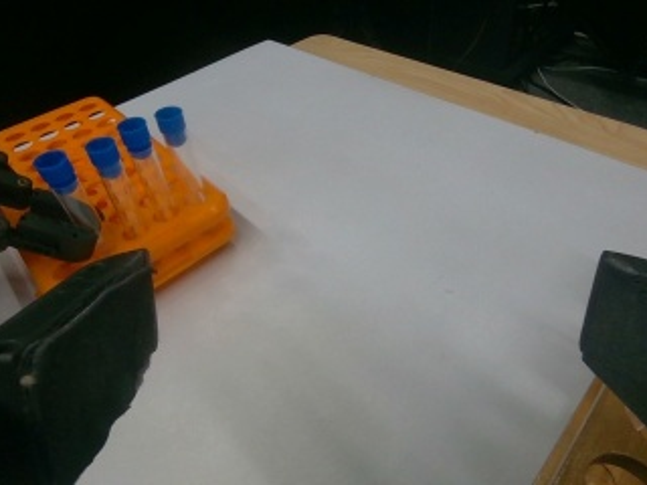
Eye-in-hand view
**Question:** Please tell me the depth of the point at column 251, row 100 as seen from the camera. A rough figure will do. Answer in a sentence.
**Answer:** The point at column 251, row 100 is at a depth of 497 mm.

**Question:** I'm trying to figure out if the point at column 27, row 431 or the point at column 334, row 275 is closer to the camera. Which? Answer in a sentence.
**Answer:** Weighing the point at column 27, row 431 against the point at column 334, row 275 for camera distance, the nearer is the point at column 27, row 431.

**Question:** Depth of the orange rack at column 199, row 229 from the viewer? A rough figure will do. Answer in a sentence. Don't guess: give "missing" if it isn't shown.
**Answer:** The estimated depth of the orange rack at column 199, row 229 from the camera is 293 mm.

